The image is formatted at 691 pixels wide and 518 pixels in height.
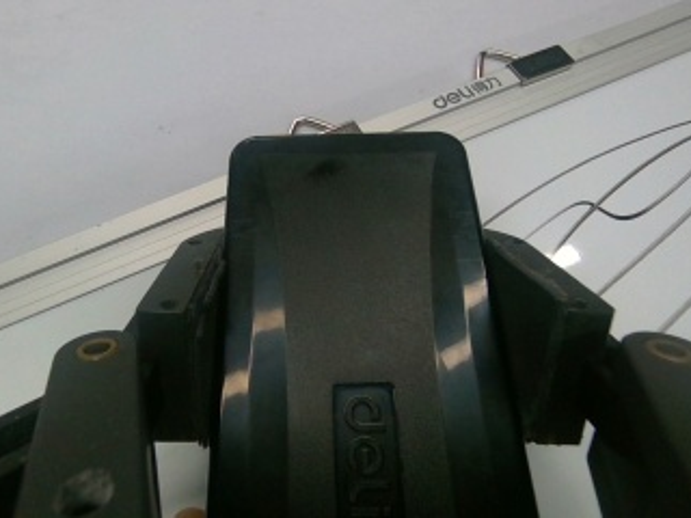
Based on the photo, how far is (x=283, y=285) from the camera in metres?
0.08

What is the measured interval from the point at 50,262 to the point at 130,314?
0.03 meters

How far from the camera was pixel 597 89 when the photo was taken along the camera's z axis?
0.476 ft

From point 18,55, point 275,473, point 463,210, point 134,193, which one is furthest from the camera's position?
point 18,55

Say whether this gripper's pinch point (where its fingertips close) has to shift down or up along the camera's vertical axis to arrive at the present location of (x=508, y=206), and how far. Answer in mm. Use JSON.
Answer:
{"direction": "up", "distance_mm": 21}

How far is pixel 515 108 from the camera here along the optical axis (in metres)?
0.14

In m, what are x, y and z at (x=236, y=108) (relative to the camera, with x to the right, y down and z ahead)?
(-0.036, -0.049, 0.151)

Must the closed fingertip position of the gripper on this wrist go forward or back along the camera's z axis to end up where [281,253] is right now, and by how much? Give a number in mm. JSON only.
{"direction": "back", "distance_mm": 28}

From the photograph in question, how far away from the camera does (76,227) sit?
0.13 meters

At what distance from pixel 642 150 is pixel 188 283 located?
0.424 feet

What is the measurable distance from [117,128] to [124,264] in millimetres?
58

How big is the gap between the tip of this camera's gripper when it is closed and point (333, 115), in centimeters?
6.5

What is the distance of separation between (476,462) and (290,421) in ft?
0.09

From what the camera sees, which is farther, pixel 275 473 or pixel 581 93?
pixel 581 93

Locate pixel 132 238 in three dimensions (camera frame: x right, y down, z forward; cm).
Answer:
(-5.5, -0.5, 11.5)

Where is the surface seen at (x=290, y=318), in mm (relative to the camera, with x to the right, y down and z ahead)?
(-10, 10, 80)

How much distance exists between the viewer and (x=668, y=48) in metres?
0.15

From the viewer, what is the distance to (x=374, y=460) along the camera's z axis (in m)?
0.07

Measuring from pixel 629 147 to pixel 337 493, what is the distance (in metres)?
0.12

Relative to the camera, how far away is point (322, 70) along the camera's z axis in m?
0.16

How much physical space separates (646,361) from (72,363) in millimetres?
78

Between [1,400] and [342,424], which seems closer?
[342,424]

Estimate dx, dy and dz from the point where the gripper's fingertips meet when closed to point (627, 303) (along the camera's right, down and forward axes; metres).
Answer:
(0.069, 0.003, 0.005)

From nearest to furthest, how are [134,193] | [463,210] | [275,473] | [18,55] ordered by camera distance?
[275,473] < [463,210] < [134,193] < [18,55]

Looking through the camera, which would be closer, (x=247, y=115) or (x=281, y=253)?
(x=281, y=253)

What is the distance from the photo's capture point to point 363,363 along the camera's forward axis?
77mm

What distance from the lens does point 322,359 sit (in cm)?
7.7
